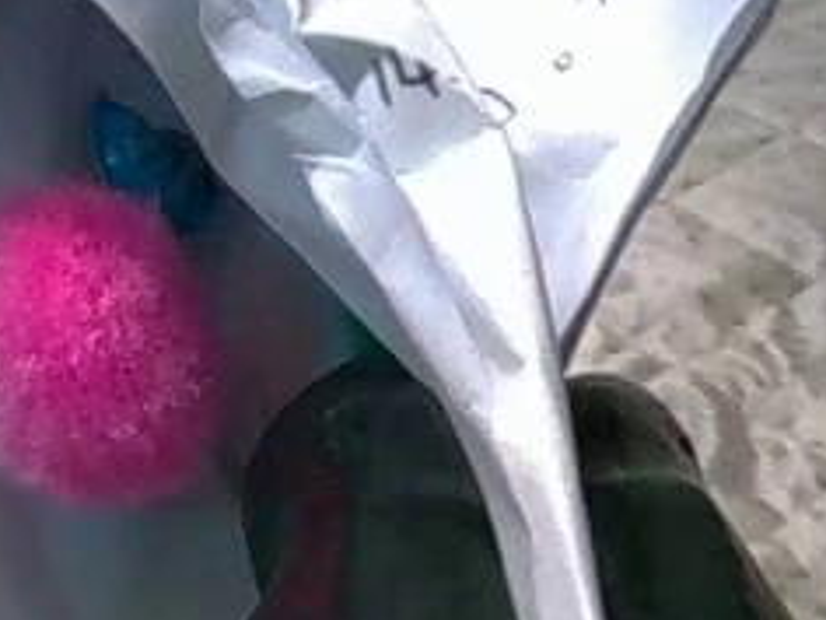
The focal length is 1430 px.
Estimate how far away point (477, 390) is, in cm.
6.9
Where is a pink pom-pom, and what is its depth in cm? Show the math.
Pixel: (75, 338)
Edges: (62, 187), (85, 501)
Apparent size = √((85 − 62)² + (501 − 187)²) = 315 px
True size ≈ 2.4 cm
Distance = focal length × true size / apparent size = 1430 × 2.4 / 315 = 10.9 cm
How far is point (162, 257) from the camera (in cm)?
10.6
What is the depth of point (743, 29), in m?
0.106
